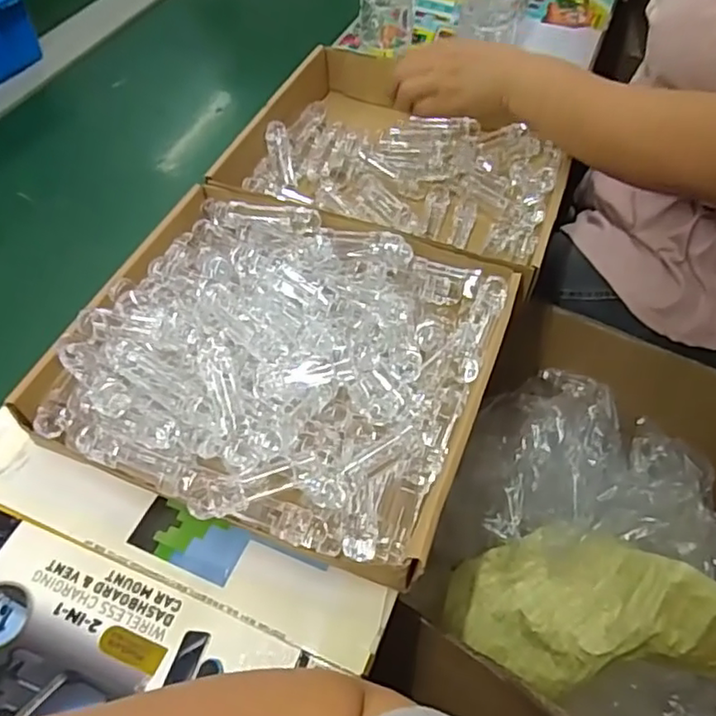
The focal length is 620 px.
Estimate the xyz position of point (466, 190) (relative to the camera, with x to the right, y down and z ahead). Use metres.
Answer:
(0.111, -0.171, 0.635)

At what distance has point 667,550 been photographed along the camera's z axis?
2.165ft

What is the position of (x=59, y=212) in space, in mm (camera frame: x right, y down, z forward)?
(-346, -170, 721)

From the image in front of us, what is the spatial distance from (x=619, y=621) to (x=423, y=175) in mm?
462

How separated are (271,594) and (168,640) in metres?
0.068

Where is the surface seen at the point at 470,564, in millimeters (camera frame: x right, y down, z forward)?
(114, 208, 627)

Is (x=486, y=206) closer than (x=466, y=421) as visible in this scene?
No

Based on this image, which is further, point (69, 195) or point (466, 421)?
point (69, 195)

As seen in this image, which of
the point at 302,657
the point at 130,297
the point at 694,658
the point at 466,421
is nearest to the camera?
the point at 302,657

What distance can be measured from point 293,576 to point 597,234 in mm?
579

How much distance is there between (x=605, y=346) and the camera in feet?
2.262

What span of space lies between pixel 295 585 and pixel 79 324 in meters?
0.246

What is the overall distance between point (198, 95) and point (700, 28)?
60.3 centimetres

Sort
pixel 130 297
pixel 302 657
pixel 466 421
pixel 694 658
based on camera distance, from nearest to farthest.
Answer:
pixel 302 657
pixel 466 421
pixel 130 297
pixel 694 658

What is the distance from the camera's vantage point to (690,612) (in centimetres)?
53.0

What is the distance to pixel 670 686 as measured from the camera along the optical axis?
0.657m

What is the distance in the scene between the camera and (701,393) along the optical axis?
2.202 ft

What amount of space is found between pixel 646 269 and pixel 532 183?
211 millimetres

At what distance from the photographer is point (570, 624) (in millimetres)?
554

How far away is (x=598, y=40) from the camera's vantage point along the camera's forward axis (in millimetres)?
874

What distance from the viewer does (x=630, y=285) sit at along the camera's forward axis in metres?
0.739

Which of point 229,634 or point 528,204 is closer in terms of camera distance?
point 229,634

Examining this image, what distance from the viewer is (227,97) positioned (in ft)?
2.830
